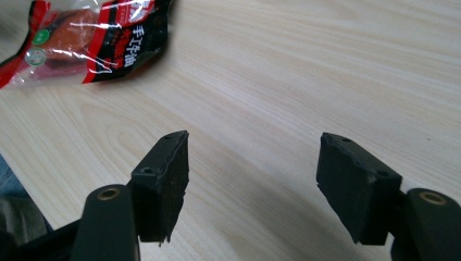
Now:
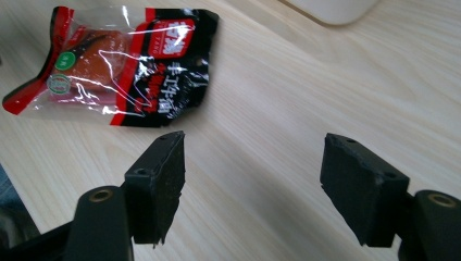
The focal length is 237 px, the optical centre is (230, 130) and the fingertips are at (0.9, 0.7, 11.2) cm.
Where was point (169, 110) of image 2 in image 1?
[133, 62]
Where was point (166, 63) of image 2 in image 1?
[131, 28]
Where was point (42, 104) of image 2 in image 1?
[22, 78]
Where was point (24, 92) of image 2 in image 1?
[5, 70]
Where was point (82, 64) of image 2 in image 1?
[55, 38]
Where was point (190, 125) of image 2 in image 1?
[154, 74]
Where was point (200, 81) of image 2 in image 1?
[160, 36]
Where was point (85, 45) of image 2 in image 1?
[58, 22]
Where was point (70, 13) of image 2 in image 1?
[47, 5]
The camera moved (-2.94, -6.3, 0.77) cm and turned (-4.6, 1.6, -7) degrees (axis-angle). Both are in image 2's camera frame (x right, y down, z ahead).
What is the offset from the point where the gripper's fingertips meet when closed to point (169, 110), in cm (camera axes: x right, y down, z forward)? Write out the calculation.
Match in image 1: (133, 62)
Lens distortion: small
Corrected for the turn = (133, 62) rotated by (4.6, -1.6, 7) degrees = (133, 28)
Parallax in y = 28 - 110 = -82 px
Pixels from centre = 28 - 130 = -102 px
Depth = (focal length * move down - pixels from centre * move ahead) / parallax = (237 * (-6.3) - (-102) * 0.77) / (-82) = (-1493.1 - (-78.54)) / (-82) = -1414.56 / (-82) = 17.3 cm
Right of the camera = (x - centre x) * depth / focal length = (169 - 230) * 17.3 / 237 = -4.5 cm
Down from the camera = (y - centre y) * depth / focal length = (110 - 130) * 17.3 / 237 = -1.5 cm
From the fingertips = (right, down, depth) - fingertips = (-4.5, -1.5, 17.3) - (0.9, 0.7, 11.2) = (-5.4, -2.2, 6.1) cm
Between the fingers? no
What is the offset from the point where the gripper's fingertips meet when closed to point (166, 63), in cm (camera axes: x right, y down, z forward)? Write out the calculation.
Match in image 1: (131, 28)
Lens distortion: small
Corrected for the turn = (131, 28) rotated by (4.6, -1.6, 7) degrees = (134, -9)
Parallax in y = -9 - 63 = -72 px
Pixels from centre = -9 - 130 = -139 px
Depth = (focal length * move down - pixels from centre * move ahead) / parallax = (237 * (-6.3) - (-139) * 0.77) / (-72) = (-1493.1 - (-107.03)) / (-72) = -1386.07 / (-72) = 19.3 cm
Right of the camera = (x - centre x) * depth / focal length = (166 - 230) * 19.3 / 237 = -5.2 cm
Down from the camera = (y - centre y) * depth / focal length = (63 - 130) * 19.3 / 237 = -5.5 cm
From the fingertips = (right, down, depth) - fingertips = (-5.2, -5.5, 19.3) - (0.9, 0.7, 11.2) = (-6.1, -6.2, 8.1) cm
Between the fingers? no
